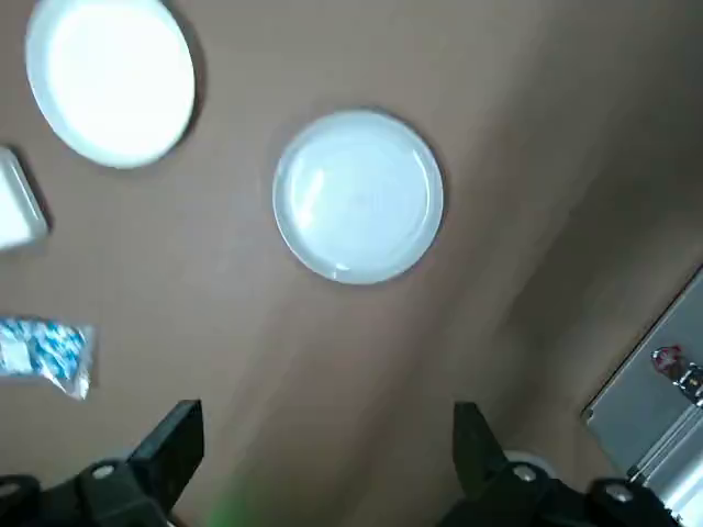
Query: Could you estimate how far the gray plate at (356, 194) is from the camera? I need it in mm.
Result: 472 millimetres
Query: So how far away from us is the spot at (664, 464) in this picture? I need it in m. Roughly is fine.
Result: 0.40 metres
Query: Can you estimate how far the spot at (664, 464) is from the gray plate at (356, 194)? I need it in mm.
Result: 401 millimetres
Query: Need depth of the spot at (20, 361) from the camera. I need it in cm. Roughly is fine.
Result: 57 centimetres
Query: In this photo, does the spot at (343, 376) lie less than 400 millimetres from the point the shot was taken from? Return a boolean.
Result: false
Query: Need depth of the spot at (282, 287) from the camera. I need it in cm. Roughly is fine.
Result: 51 centimetres
